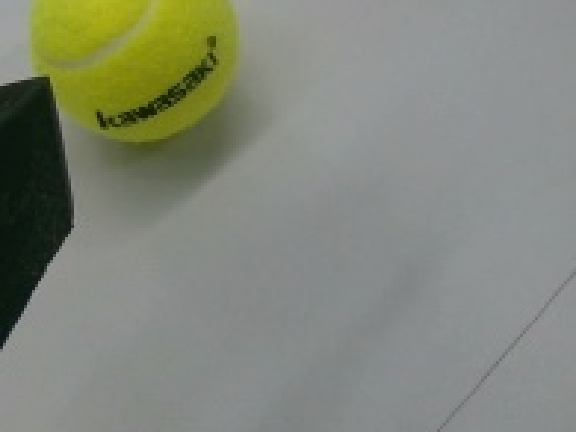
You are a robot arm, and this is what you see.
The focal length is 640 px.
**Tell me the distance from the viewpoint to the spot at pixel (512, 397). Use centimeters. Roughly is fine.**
about 19 cm

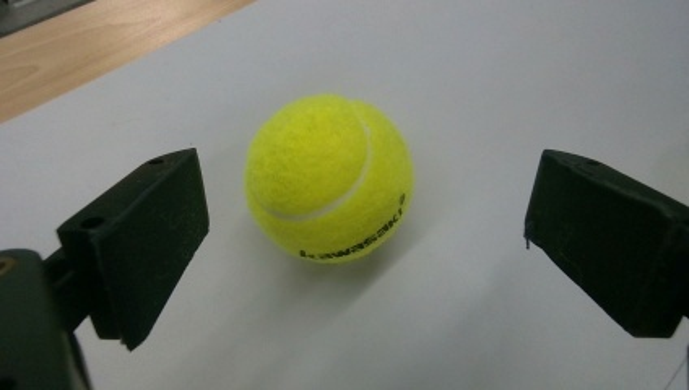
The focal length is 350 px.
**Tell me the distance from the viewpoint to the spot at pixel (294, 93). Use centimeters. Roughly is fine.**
about 20 cm

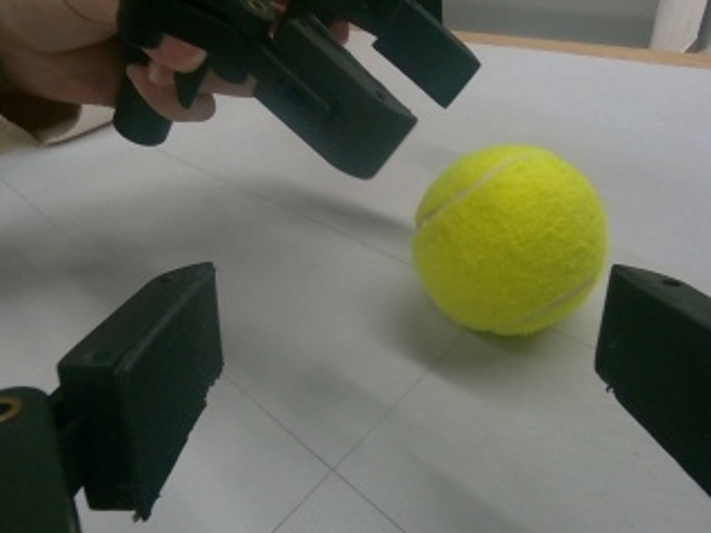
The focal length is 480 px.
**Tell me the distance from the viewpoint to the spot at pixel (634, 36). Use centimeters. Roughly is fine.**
about 149 cm

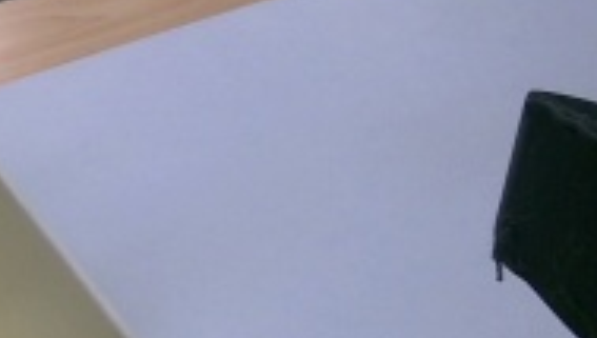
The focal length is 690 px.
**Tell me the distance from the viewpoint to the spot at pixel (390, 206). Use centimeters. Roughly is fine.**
about 39 cm

